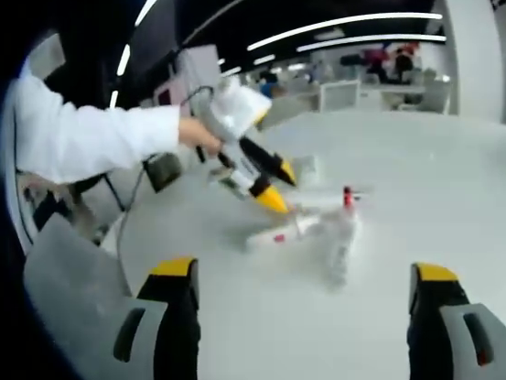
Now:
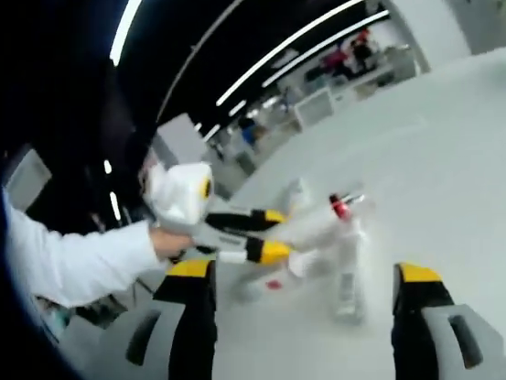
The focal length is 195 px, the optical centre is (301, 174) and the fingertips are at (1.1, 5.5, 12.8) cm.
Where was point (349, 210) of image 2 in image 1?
[353, 203]
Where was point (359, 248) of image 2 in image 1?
[355, 232]
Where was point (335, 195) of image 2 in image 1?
[348, 188]
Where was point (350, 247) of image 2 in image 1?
[349, 229]
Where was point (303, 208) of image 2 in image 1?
[315, 186]
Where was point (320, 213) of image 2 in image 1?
[331, 197]
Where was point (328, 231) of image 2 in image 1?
[333, 211]
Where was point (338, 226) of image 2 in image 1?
[342, 211]
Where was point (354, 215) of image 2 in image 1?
[355, 208]
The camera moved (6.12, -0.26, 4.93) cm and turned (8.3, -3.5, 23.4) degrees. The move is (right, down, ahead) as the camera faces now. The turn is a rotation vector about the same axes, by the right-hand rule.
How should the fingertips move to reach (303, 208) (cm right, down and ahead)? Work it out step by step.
Same point in image 1: (315, 186)
Lens distortion: small
Corrected for the turn = (315, 186) rotated by (-8.3, 3.5, -23.4) degrees = (337, 205)
Shift in x = 337 - 303 = 34 px
Pixels from centre = 337 - 301 = 36 px
Depth = (focal length * move right - pixels from centre * move ahead) / shift = (195 * 6.12 - 36 * 4.93) / 34 = (1193.4 - 177.48) / 34 = 1015.92 / 34 = 29.9 cm
Right of the camera = (x - centre x) * depth / focal length = (303 - 301) * 29.9 / 195 = 0.3 cm
Down from the camera = (y - centre y) * depth / focal length = (208 - 174) * 29.9 / 195 = 5.2 cm
From the fingertips = (right, down, depth) - fingertips = (0.3, 5.2, 29.9) - (1.1, 5.5, 12.8) = (-0.8, -0.3, 17.1) cm
Would closing now pinch that exact spot? no
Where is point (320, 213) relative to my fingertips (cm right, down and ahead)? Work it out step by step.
Same point in image 1: (331, 197)
Lens distortion: small
Corrected for the turn = (331, 197) rotated by (-8.3, 3.5, -23.4) degrees = (357, 209)
Shift in x = 357 - 320 = 37 px
Pixels from centre = 357 - 301 = 56 px
Depth = (focal length * move right - pixels from centre * move ahead) / shift = (195 * 6.12 - 56 * 4.93) / 37 = (1193.4 - 276.08) / 37 = 917.32 / 37 = 24.8 cm
Right of the camera ~ 2.5 cm
Down from the camera ~ 5.1 cm
From the fingertips = (right, down, depth) - fingertips = (2.5, 5.1, 24.8) - (1.1, 5.5, 12.8) = (1.4, -0.4, 12.0) cm
Would closing now pinch that exact spot? no
